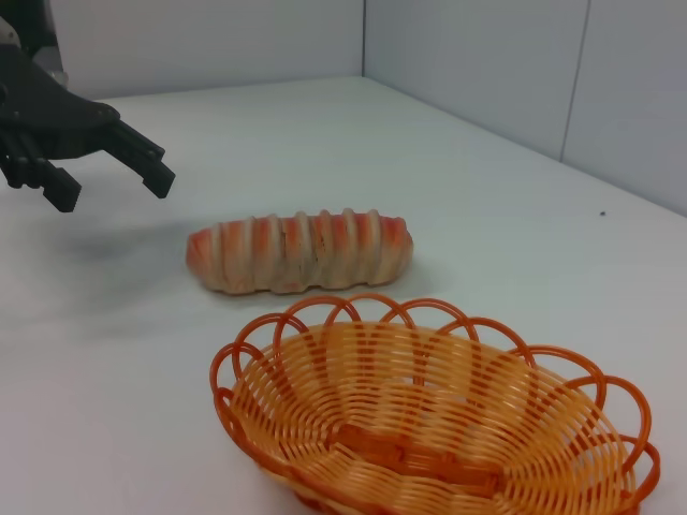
What's the depth to pixel 235,230? Answer in centimetres. Answer in JSON.
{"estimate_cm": 41.4}
Find the distance between the bread at pixel 302,250 and pixel 290,324. Answer in centimetres. Answer in JSON.
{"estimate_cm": 6.7}
I need to know which is nearer the camera, the bread at pixel 302,250 or pixel 276,59. Answer in JSON.
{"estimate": "bread at pixel 302,250"}
depth check: pixel 29,270 vs pixel 290,324, which is farther
Answer in JSON.
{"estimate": "pixel 29,270"}
Give an estimate of the distance between pixel 29,270 and pixel 235,230. Answer in centimetres. Answer in JSON.
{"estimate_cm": 15.2}
